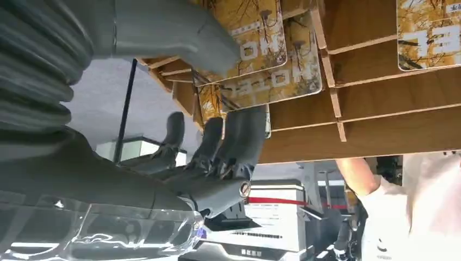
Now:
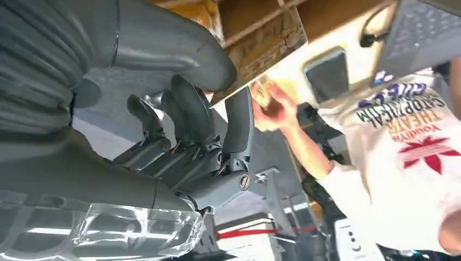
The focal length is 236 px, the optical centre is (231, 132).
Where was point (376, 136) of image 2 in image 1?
[441, 163]
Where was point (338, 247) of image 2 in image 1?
[364, 241]
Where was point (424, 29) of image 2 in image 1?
out of view
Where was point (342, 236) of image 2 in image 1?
[370, 232]
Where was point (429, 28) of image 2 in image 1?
out of view
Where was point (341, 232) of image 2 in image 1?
[371, 229]
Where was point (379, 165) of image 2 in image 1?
[432, 196]
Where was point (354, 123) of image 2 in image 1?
hidden
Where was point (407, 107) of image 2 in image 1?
out of view
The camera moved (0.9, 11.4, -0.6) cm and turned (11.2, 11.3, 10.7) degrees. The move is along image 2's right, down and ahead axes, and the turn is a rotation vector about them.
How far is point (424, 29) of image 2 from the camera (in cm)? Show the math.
Same point in image 1: out of view, so can't triangulate
Depth by eye: about 38.7 cm
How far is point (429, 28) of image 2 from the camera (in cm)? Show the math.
Same point in image 1: out of view, so can't triangulate
Depth by eye: about 38.9 cm
